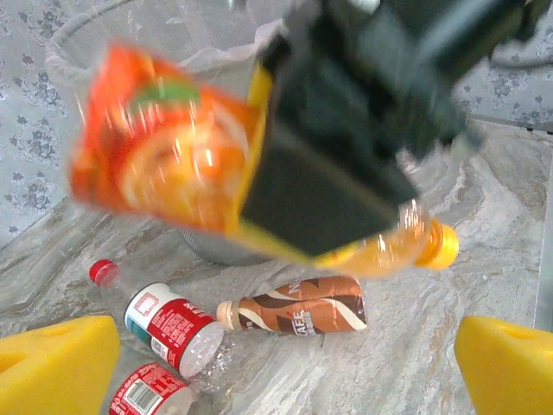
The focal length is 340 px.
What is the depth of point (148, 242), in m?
0.501
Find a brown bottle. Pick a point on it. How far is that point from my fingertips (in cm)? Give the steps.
Where the fingertips would meet: at (285, 335), depth ≈ 9.3 cm
Brown bottle: at (317, 306), depth ≈ 33.9 cm
Forward = object depth - fingertip depth = 33.9 - 9.3 = 24.6 cm
Right of the fingertips ≈ 3.6 cm
Down from the fingertips ≈ 6.3 cm
Total distance = √(forward² + right² + down²) = √(24.6² + 3.6² + 6.3²) = 25.6 cm
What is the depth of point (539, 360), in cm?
6.5
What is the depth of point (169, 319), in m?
0.345
